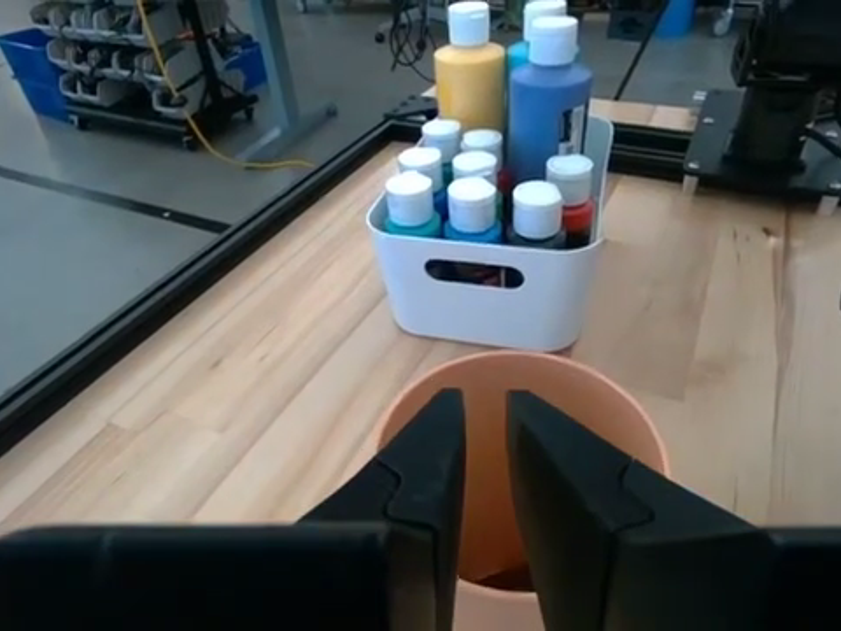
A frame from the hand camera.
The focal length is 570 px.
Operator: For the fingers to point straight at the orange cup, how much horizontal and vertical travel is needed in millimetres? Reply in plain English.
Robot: Move 17 millimeters right and 113 millimeters down.
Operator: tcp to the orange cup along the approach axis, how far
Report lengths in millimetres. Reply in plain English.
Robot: 83 millimeters or so.
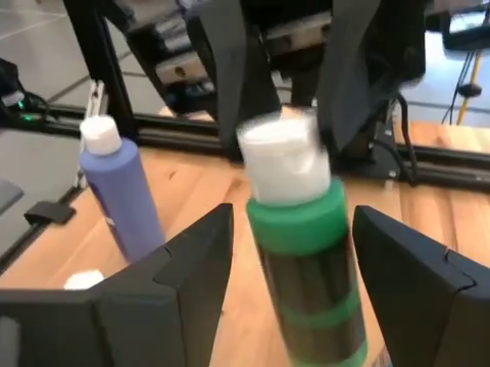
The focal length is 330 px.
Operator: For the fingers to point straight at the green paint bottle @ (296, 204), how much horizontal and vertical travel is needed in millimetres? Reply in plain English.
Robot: Move 2 millimeters left and 14 millimeters up.
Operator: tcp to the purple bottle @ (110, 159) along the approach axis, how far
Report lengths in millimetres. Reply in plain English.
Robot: 174 millimeters or so.
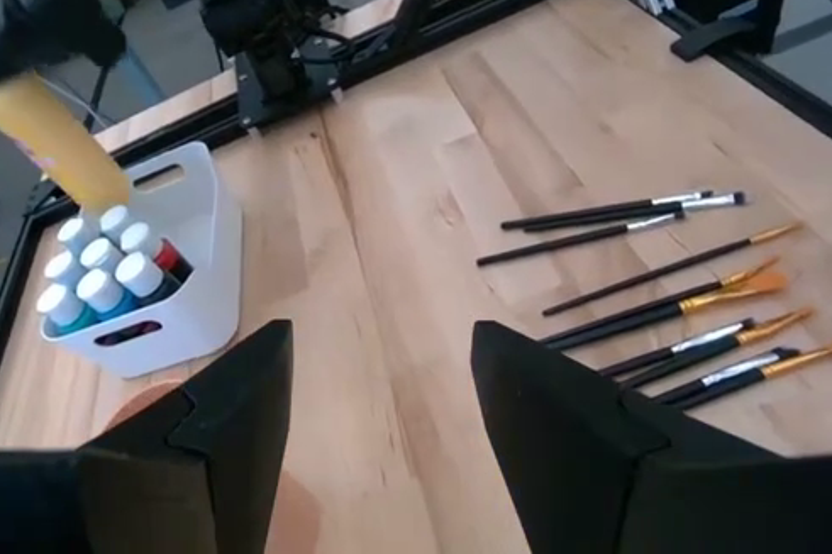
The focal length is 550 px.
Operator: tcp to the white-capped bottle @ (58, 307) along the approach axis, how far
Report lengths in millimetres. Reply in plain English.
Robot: 281 millimeters or so.
